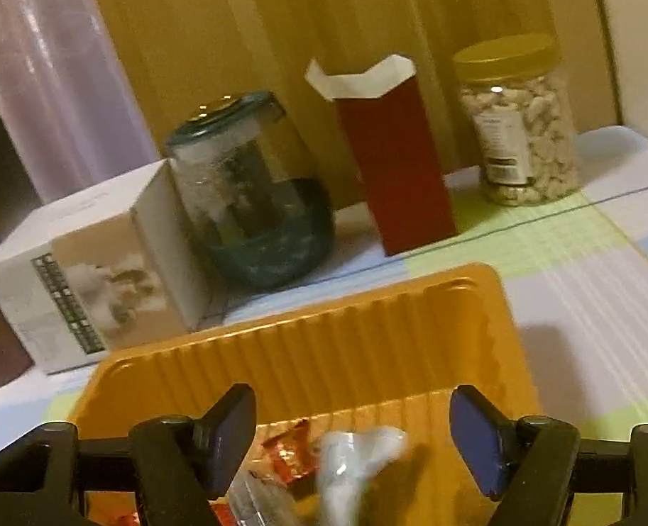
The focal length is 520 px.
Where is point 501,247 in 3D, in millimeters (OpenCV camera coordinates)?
(141, -13, 408)

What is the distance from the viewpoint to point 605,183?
1.417ft

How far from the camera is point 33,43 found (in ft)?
4.063

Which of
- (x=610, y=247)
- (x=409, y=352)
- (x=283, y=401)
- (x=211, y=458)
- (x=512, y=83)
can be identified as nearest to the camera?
(x=211, y=458)

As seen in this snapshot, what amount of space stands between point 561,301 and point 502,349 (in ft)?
0.425

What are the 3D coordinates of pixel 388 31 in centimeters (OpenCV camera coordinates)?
(6.1, -22.8, 48.7)

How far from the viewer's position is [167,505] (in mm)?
67

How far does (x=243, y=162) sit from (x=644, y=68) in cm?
40.2

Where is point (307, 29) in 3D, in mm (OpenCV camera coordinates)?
(-18, -228, 485)

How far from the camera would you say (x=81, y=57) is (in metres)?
1.270

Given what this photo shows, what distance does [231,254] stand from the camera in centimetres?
45.6

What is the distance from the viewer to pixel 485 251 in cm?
41.1

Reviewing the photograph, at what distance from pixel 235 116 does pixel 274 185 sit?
6.6cm

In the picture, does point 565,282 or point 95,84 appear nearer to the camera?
point 565,282

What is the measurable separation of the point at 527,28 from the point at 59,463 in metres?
0.551

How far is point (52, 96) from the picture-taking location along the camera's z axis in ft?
4.277

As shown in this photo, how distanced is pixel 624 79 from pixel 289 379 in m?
0.473

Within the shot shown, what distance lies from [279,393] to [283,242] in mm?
157

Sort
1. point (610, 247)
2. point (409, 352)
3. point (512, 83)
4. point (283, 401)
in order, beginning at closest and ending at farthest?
point (409, 352), point (283, 401), point (610, 247), point (512, 83)

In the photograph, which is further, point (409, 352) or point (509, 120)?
point (509, 120)

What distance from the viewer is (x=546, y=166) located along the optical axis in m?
0.424

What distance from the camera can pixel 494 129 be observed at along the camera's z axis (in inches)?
16.62

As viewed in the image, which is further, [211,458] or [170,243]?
[170,243]
